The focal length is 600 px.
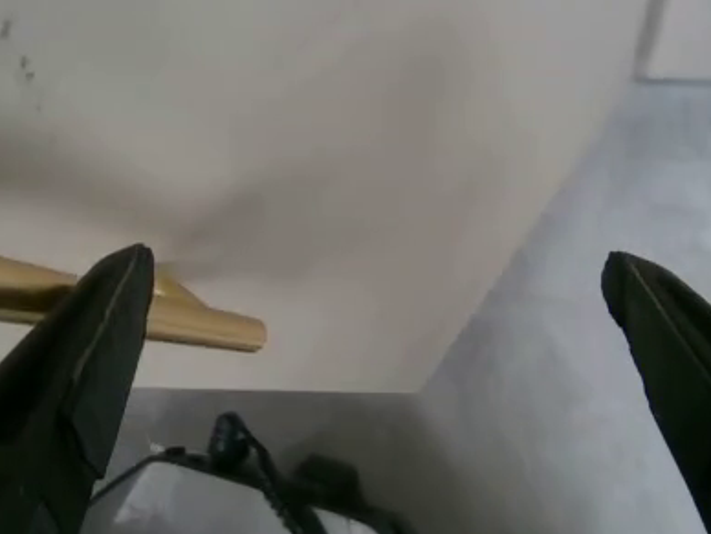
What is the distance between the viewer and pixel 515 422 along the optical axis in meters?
0.678

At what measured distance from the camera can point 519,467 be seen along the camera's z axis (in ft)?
2.192

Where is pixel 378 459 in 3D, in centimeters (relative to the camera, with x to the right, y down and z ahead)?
(2.7, 23.5, 72.1)

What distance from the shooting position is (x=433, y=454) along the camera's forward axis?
70.1cm

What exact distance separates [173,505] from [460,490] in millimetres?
328

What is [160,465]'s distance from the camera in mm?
549

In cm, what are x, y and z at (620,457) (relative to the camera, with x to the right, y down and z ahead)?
(28.2, 20.4, 63.8)

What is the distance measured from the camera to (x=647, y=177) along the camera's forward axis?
685mm

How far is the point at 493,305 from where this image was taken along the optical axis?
0.713 meters

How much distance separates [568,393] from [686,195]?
254mm

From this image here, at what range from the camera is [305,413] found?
76.2 centimetres

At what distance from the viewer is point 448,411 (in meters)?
0.705

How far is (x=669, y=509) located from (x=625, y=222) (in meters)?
0.308

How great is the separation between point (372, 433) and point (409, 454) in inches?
2.01

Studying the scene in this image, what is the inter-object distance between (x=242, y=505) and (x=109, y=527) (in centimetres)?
15.4

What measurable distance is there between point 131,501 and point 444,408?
359 millimetres

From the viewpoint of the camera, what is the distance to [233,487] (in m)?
0.511

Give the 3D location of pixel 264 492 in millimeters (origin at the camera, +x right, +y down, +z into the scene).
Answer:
(-78, 192, 499)
